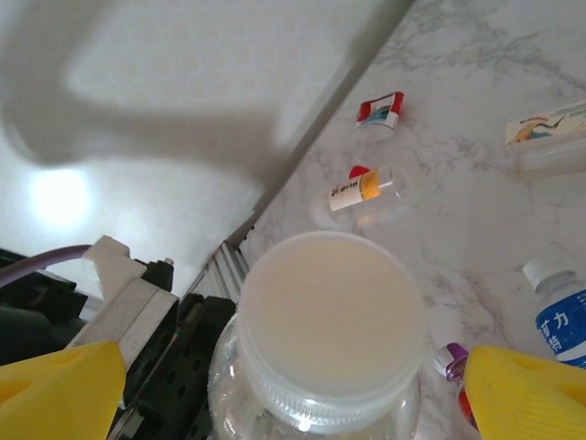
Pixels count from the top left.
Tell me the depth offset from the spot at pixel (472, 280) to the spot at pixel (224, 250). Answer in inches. Around 17 inches deeper.
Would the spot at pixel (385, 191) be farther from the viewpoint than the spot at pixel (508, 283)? Yes.
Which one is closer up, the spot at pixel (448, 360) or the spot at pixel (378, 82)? Looks like the spot at pixel (448, 360).
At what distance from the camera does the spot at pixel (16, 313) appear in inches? About 8 inches from the camera.
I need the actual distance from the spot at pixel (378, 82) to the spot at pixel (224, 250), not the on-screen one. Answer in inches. It comes to 19 inches.
